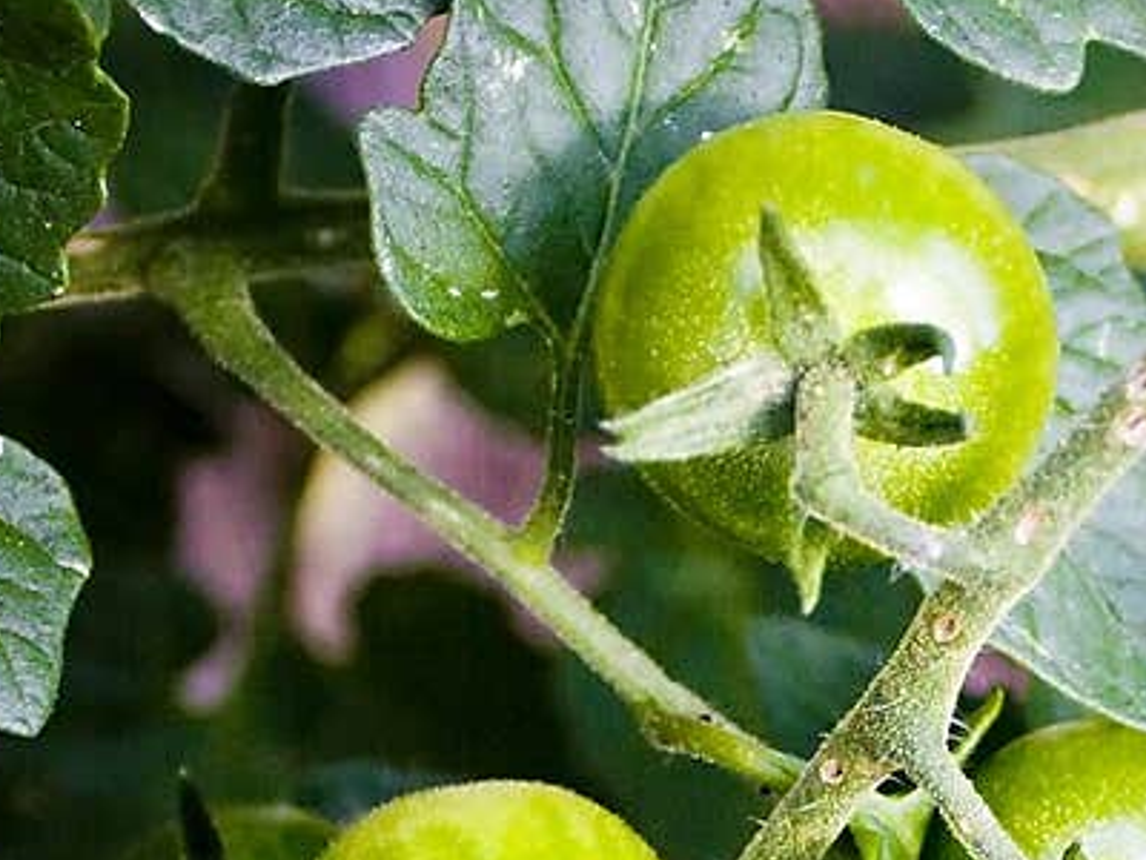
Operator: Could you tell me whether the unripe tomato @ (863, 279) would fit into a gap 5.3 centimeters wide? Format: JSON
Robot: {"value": true}
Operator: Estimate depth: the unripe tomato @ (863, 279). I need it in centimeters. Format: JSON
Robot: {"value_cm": 27.3}
